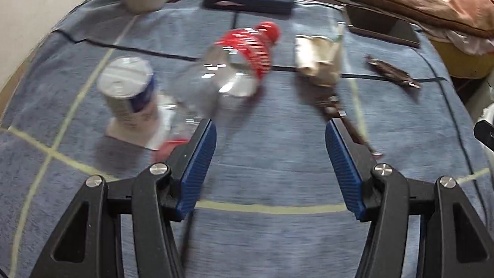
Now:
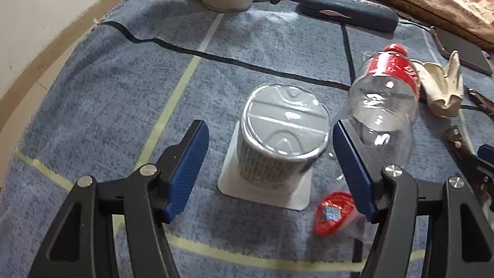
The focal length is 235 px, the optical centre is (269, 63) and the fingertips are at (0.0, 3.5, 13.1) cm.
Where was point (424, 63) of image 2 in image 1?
[310, 37]
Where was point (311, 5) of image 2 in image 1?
out of view
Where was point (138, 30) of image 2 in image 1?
[75, 34]
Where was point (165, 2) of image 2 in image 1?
[96, 11]
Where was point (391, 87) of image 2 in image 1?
[228, 58]
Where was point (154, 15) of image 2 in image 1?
[88, 22]
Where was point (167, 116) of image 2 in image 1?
[86, 88]
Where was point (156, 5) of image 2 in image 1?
[89, 15]
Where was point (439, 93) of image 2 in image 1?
[309, 62]
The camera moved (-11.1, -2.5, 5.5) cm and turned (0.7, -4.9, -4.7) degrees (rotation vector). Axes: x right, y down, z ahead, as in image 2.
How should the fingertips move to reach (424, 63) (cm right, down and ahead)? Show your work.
Match in image 1: (310, 37)
Lens distortion: too large to triangulate
Estimated depth ≈ 24.8 cm
Right of the camera ≈ 19.3 cm
Down from the camera ≈ 0.0 cm
Offset = (right, down, depth) − fingertips = (19.3, 0.0, 24.8) − (0.0, 3.5, 13.1) = (19.3, -3.5, 11.7) cm
Between the fingers? no
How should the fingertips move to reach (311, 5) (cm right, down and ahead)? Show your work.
Match in image 1: out of view, so can't triangulate
Estimated depth ≈ 30.0 cm
Right of the camera ≈ 5.5 cm
Down from the camera ≈ -7.6 cm
Offset = (right, down, depth) − fingertips = (5.5, -7.6, 30.0) − (0.0, 3.5, 13.1) = (5.5, -11.1, 16.9) cm
Between the fingers? no
